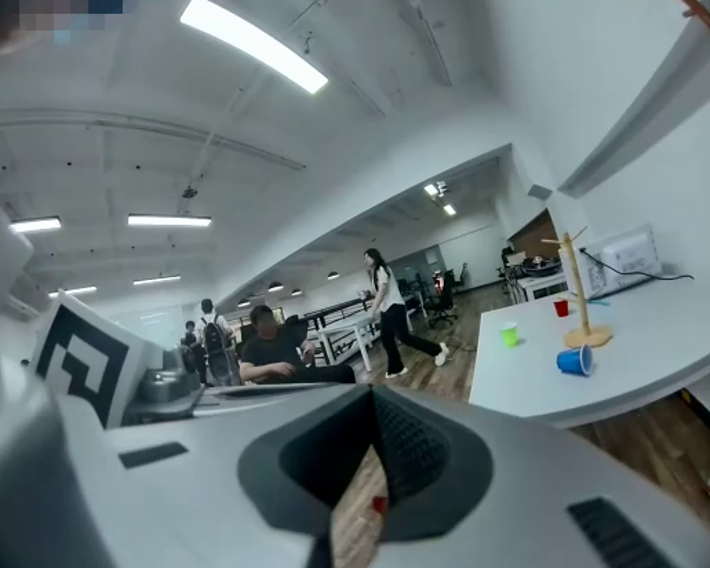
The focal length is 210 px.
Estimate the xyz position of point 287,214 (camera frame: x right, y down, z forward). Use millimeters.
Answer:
(-1185, -1204, 3474)

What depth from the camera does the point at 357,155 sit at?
2.56 m

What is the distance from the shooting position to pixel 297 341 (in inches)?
74.92

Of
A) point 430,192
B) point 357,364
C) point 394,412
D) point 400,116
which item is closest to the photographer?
point 394,412

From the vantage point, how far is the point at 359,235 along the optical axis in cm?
507.5

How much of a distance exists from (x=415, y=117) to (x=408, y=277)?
368.3 centimetres

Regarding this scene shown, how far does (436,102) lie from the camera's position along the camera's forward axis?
1.87m

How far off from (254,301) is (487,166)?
6.34 meters

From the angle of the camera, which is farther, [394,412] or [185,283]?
[185,283]

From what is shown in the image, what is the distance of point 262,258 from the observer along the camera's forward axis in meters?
4.03

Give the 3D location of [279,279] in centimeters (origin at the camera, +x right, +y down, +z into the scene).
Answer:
(-199.8, -12.4, 538.0)

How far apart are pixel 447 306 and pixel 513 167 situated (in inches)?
111.23

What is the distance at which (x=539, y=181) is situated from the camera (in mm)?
1410

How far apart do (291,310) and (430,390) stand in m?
4.40

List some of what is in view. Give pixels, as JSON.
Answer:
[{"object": "blue cup", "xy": [574, 361]}]

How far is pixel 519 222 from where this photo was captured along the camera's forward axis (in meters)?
3.35

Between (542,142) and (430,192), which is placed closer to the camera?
(542,142)

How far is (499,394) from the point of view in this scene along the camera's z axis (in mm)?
410
